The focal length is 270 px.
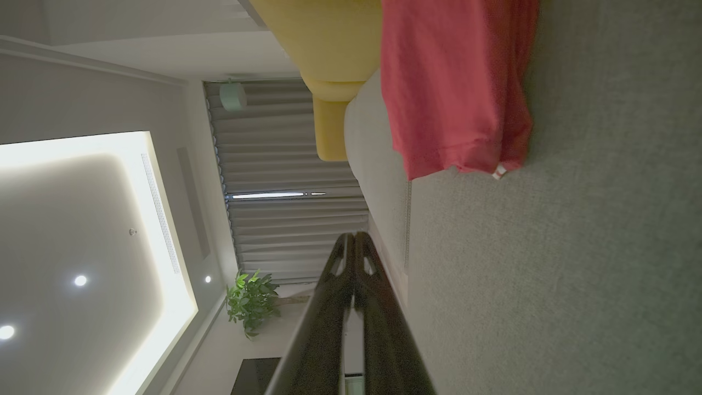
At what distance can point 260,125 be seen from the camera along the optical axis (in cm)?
346.9

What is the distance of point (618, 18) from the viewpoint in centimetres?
9.8

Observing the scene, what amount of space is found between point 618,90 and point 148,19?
2129 mm

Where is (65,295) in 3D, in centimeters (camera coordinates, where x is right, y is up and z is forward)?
(-214.2, -57.1, 191.8)

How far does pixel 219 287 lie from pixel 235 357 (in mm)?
1370

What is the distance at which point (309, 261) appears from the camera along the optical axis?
4189 millimetres

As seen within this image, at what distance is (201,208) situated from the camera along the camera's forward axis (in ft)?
12.019

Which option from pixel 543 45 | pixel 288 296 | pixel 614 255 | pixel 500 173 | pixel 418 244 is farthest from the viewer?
pixel 288 296

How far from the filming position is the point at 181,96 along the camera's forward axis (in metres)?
3.213

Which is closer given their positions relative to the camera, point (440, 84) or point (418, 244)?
point (440, 84)

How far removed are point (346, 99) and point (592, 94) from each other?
2.250m

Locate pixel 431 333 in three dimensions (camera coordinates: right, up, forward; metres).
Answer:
(0.091, -0.129, 0.305)

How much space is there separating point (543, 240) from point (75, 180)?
296.9cm

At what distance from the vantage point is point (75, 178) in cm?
203.0

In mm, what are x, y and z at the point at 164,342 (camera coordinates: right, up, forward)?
(-2013, -1330, 2846)

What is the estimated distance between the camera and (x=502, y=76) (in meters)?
0.131

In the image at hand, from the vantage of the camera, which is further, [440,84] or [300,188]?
[300,188]

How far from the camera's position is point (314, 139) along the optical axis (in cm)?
355.8

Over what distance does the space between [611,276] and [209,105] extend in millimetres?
4006

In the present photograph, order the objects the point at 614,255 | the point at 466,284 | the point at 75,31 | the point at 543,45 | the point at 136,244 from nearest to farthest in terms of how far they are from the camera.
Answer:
the point at 614,255
the point at 543,45
the point at 466,284
the point at 75,31
the point at 136,244

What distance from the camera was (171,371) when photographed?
9.143 feet

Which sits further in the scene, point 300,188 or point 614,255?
point 300,188

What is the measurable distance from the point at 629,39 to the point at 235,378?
340.3 centimetres
